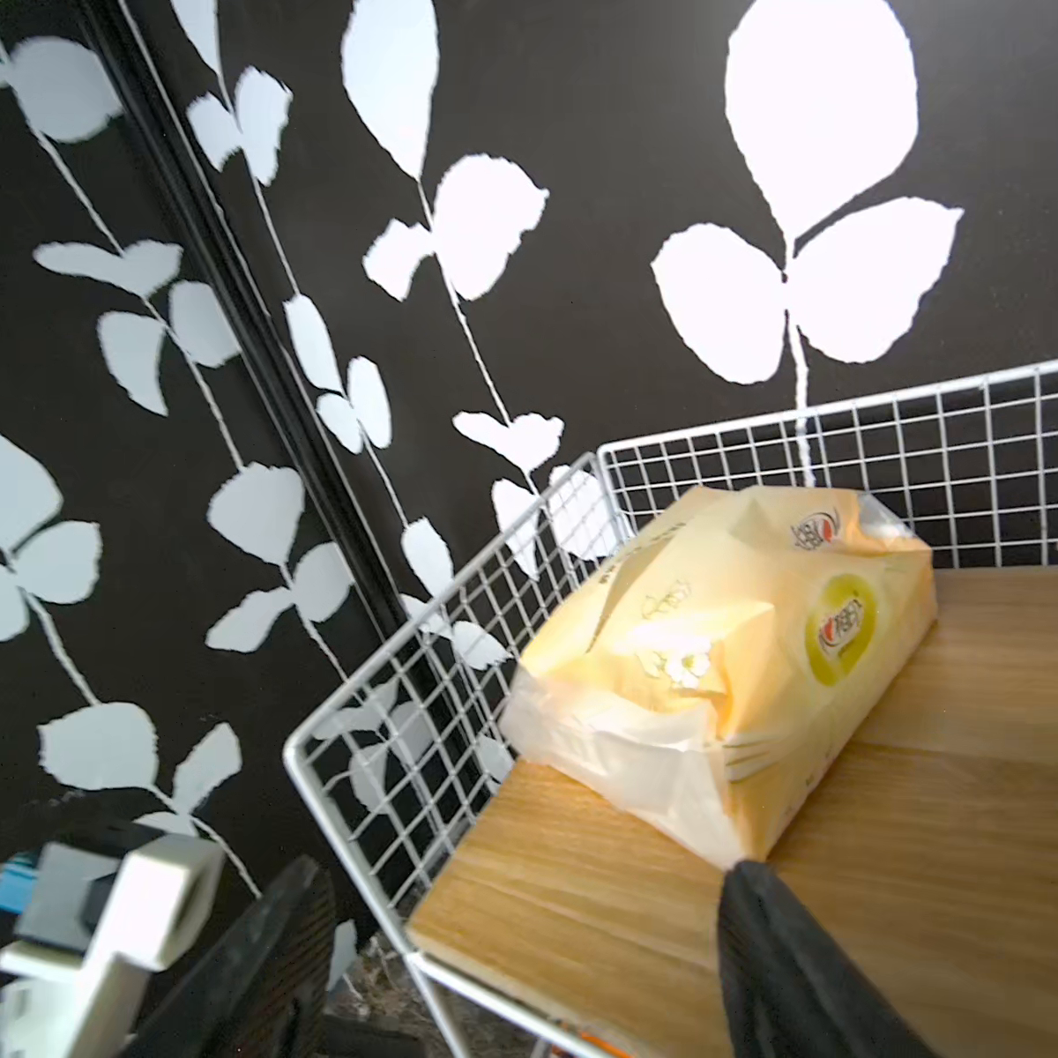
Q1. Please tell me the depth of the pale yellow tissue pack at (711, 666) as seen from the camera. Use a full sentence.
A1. The distance from the camera to the pale yellow tissue pack at (711, 666) is 15.7 cm.

